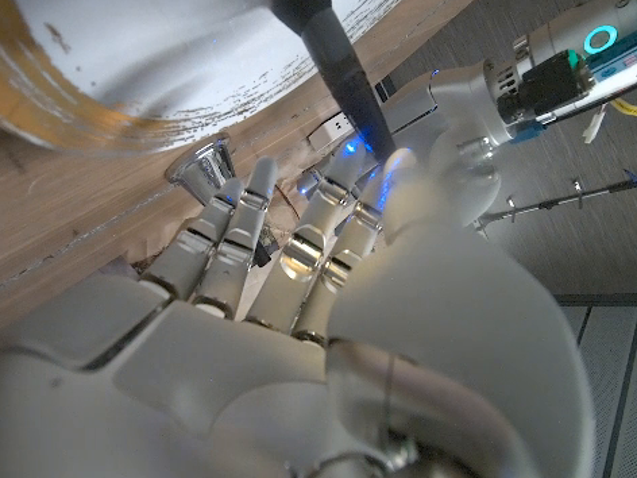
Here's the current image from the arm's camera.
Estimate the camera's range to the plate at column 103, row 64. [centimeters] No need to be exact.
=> 10 cm
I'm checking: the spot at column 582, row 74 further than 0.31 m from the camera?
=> no
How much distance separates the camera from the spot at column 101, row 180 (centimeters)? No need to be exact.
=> 19 cm
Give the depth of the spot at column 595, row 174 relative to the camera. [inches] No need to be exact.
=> 65 in
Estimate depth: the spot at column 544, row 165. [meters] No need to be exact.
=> 1.75 m
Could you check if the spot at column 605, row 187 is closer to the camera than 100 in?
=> yes
